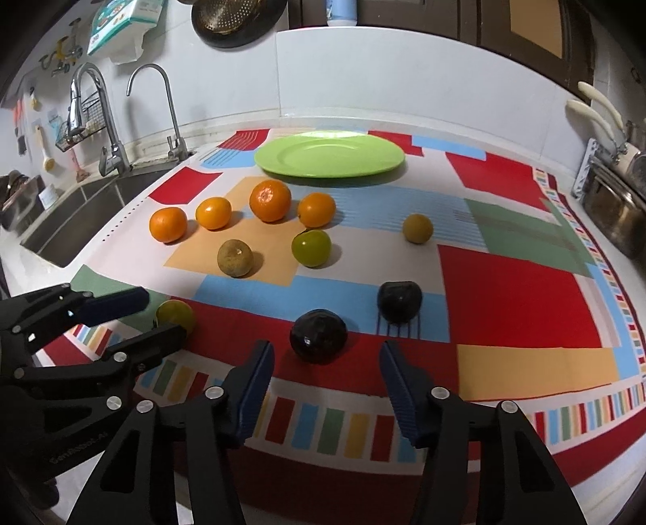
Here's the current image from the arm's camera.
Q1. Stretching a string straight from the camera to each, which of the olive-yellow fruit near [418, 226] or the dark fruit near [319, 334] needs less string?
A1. The dark fruit

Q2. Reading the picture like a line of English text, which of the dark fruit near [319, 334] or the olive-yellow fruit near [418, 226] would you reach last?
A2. The olive-yellow fruit

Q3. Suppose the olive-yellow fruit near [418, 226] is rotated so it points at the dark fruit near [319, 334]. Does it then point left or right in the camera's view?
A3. Left

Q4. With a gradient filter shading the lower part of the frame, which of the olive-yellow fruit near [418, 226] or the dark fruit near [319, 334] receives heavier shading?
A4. The dark fruit

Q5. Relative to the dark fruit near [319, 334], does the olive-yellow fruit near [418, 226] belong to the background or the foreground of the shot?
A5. The background

